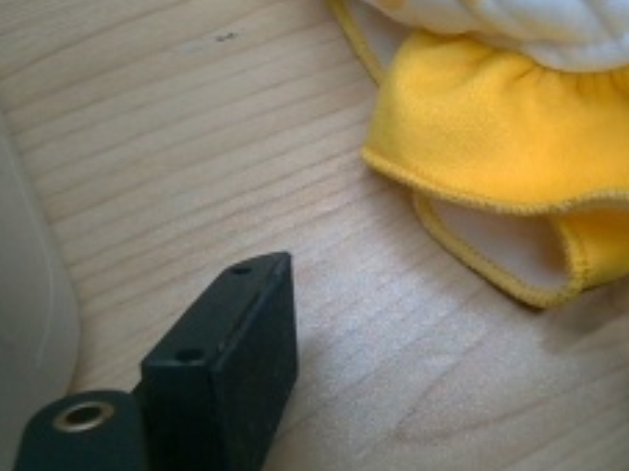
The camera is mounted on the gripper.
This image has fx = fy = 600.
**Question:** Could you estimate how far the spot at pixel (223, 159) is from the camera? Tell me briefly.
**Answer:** Close to 13.6 centimetres.

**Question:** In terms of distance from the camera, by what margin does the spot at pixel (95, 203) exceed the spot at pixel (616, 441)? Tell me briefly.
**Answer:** 4.0 centimetres more distance.

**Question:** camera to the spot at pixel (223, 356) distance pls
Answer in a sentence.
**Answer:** That's 6.9 centimetres.

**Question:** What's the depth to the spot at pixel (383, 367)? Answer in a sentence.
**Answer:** I'd say 10.7 centimetres.

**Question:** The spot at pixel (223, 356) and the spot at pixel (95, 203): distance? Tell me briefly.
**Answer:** Close to 7.6 centimetres.

